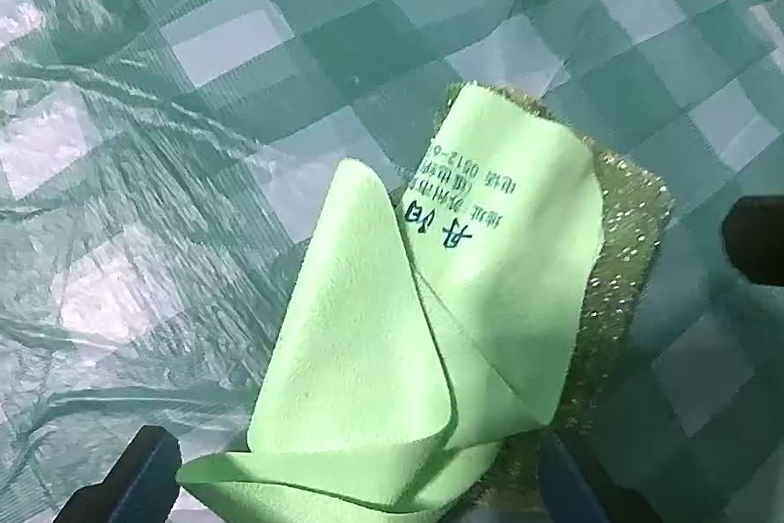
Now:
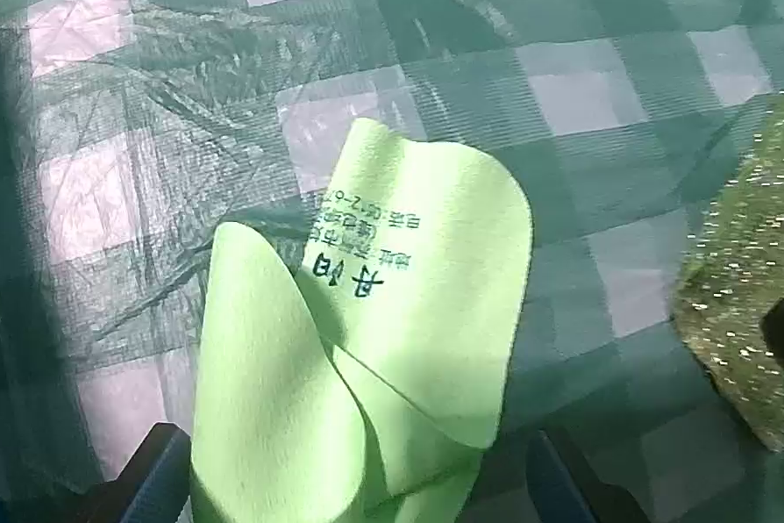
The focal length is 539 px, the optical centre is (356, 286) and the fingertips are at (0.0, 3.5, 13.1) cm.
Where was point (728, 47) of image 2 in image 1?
[502, 51]
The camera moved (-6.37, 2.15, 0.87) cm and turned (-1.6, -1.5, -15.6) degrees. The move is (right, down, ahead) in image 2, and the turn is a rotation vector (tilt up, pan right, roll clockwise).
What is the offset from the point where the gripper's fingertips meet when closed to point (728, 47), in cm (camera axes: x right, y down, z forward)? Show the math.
Same point in image 1: (502, 51)
Lens distortion: too large to triangulate
Depth by eye ~ 14.6 cm
Right of the camera ~ 13.4 cm
Down from the camera ~ -8.6 cm
From the fingertips = (right, down, depth) - fingertips = (13.4, -8.6, 14.6) - (0.0, 3.5, 13.1) = (13.4, -12.1, 1.5) cm
Would the fingertips close on that exact spot? no
